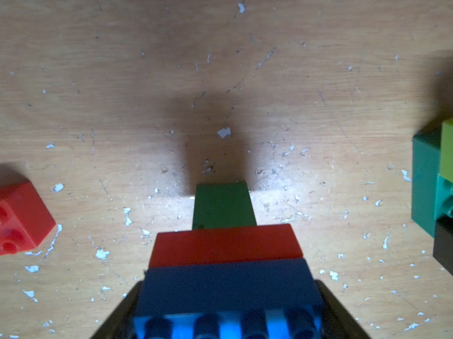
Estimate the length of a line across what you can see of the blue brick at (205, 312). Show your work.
Real size ≈ 5.6 cm
Opposite edges: (135, 314), (320, 310)
Apparent size = √((320 - 135)² + (314 - 310)²) = 185 px
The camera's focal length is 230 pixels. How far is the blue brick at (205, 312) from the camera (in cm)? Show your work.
Depth = focal length · real size / apparent size = 230 · 5.6 / 185 = 7.0 cm
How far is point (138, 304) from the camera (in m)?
0.071
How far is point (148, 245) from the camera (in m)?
0.160
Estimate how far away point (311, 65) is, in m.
0.119
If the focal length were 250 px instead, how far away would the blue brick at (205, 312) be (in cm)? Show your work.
Depth = focal length · real size / apparent size = 250 · 5.6 / 185 = 7.6 cm
